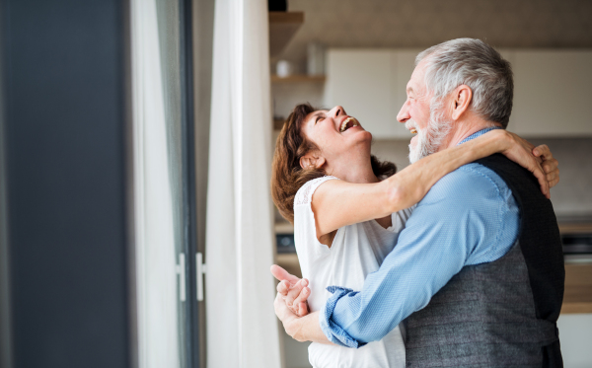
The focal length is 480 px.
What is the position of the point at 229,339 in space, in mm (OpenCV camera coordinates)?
(-235, 549, 1682)

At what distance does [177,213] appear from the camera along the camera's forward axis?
4.85 ft

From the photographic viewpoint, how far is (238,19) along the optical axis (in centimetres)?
157

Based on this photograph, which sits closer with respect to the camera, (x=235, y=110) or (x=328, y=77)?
(x=235, y=110)

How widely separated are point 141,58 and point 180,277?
2.81ft

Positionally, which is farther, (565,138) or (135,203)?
(565,138)

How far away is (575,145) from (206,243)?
4.06 m

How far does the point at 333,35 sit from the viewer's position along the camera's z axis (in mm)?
4344

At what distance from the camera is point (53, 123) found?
0.49 metres

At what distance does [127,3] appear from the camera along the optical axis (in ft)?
2.12

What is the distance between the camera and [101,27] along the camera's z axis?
0.56 meters

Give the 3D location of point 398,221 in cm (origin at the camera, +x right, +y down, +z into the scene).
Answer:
(25, 9, 115)

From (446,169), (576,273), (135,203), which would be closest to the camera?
(135,203)

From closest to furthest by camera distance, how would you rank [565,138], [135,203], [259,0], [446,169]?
1. [135,203]
2. [446,169]
3. [259,0]
4. [565,138]

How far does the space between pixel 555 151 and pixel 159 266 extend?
431cm

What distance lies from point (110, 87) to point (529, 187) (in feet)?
2.46

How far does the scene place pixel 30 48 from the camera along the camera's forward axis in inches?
17.7

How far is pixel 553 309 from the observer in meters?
0.91

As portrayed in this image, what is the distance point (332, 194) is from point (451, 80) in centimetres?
35

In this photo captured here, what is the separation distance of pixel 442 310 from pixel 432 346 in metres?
0.08

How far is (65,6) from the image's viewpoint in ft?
1.66

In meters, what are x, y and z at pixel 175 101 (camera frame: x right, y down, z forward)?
(-0.37, -0.25, 1.45)

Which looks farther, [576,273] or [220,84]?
[576,273]
